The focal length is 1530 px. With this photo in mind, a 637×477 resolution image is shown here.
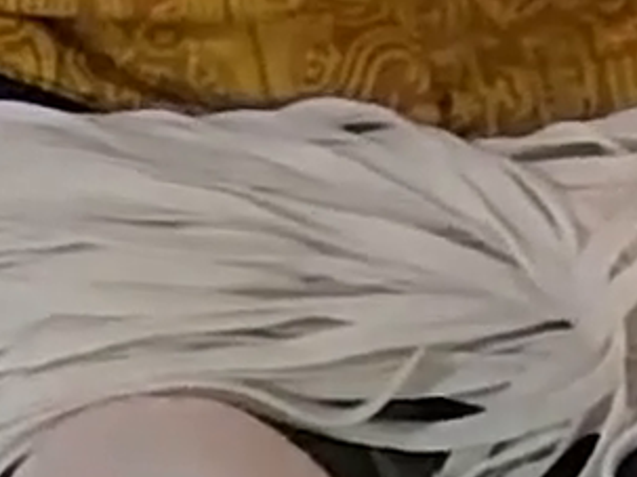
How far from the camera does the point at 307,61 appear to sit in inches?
15.26

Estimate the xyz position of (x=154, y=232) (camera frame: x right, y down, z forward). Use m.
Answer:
(-0.040, -0.002, 0.375)

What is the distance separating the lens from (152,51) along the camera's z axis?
1.306 feet

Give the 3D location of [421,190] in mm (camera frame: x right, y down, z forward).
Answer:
(25, -12, 368)

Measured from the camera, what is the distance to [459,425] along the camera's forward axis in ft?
1.280

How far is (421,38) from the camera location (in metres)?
0.387

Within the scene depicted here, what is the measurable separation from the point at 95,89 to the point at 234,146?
0.151ft

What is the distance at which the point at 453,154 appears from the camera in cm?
37.1

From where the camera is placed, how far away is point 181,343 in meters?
0.377

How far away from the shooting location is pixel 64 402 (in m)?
0.375

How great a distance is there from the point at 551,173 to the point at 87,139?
115mm

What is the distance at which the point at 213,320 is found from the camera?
0.377 meters

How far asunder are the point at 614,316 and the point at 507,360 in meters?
0.041

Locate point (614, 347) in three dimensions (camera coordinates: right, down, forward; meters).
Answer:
(0.069, 0.025, 0.353)

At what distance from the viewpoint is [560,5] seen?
1.280 feet
